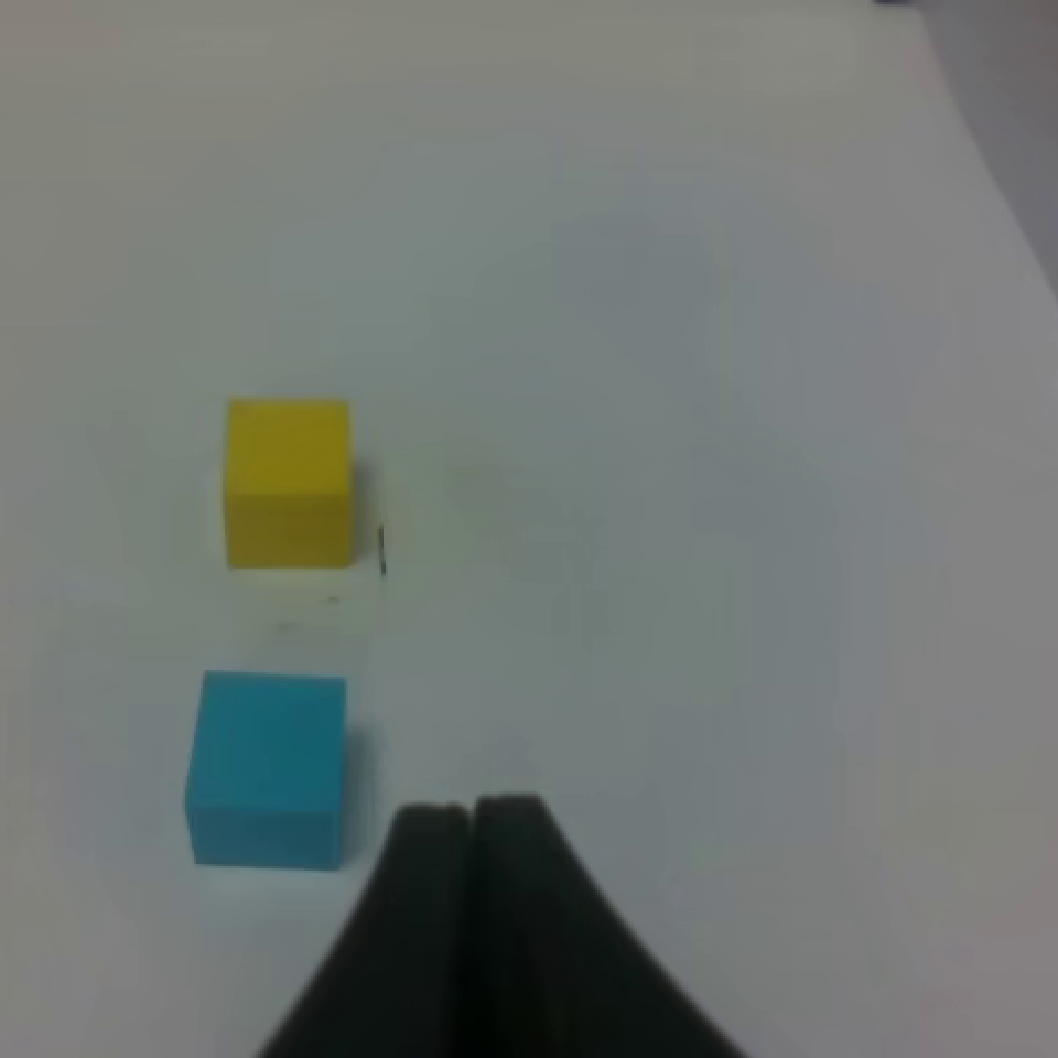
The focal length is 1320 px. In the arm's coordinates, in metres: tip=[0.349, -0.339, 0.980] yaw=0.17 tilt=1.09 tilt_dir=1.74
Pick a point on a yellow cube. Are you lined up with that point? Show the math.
Yellow cube: at (285, 446)
Spot straight below the gripper: below the picture
Gap right in the picture ≈ -0.040 m
Gap up in the picture ≈ 0.237 m
Picture right, in the arm's axes = (cos(yaw), sin(yaw)) = (cos(0.17), sin(0.17)) = (0.986, 0.169)
Picture up, in the arm's axes = (-sin(yaw), cos(yaw)) = (-0.169, 0.986)
Move = gap right · picture right + gap up · picture up = -0.040 · (0.986, 0.169) + 0.237 · (-0.169, 0.986) = (-0.079, 0.227) m
New position = tip + move = (0.349, -0.339) + (-0.079, 0.227) = (0.270, -0.112) m
Distance to move = √((-0.079)² + 0.227²) = 0.240 m
Lined up (within 0.02 m)? 0.240 ≥ 0.02, so no
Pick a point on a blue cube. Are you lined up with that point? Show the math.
Blue cube: at (270, 732)
Spot straight below the gripper: below the picture
Gap right in the picture ≈ -0.040 m
Gap up in the picture ≈ 0.136 m
Picture right, in the arm's axes = (cos(yaw), sin(yaw)) = (cos(0.17), sin(0.17)) = (0.986, 0.169)
Picture up, in the arm's axes = (-sin(yaw), cos(yaw)) = (-0.169, 0.986)
Move = gap right · picture right + gap up · picture up = -0.040 · (0.986, 0.169) + 0.136 · (-0.169, 0.986) = (-0.062, 0.127) m
New position = tip + move = (0.349, -0.339) + (-0.062, 0.127) = (0.287, -0.212) m
Distance to move = √((-0.062)² + 0.127²) = 0.141 m
Lined up (within 0.02 m)? 0.141 ≥ 0.02, so no
